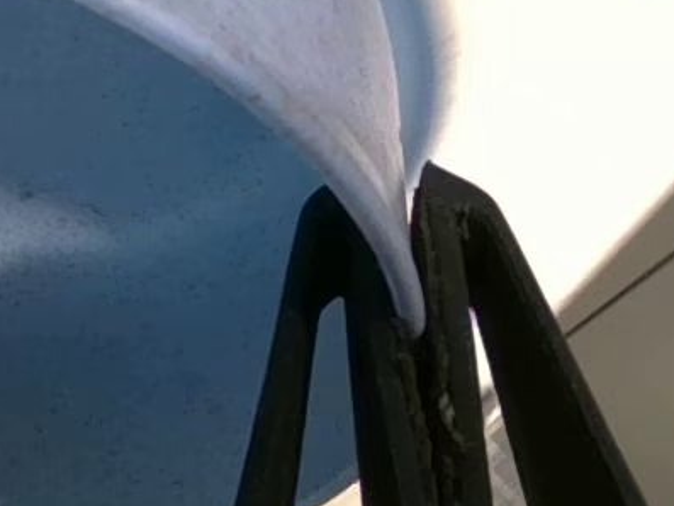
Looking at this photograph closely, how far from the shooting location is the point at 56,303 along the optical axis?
0.626 ft

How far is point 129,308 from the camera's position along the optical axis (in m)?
0.188

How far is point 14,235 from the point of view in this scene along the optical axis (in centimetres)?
19.4

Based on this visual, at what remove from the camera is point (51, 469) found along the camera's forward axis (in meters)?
0.179

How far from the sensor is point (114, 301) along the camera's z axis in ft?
0.620

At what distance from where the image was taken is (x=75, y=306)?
190 mm
